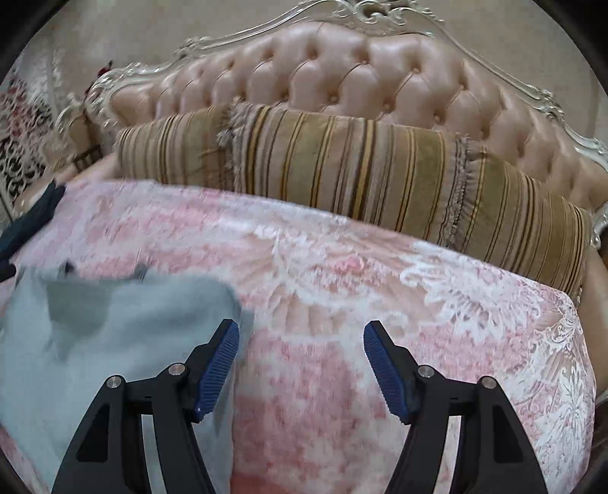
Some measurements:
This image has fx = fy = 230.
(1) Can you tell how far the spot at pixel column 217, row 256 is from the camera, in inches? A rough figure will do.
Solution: 8 in
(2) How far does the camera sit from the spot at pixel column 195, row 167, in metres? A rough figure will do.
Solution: 0.53 m
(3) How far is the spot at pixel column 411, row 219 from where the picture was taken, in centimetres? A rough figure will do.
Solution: 42 cm
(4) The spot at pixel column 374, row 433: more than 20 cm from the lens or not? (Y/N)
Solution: N
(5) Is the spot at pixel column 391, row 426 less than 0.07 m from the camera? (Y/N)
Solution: N
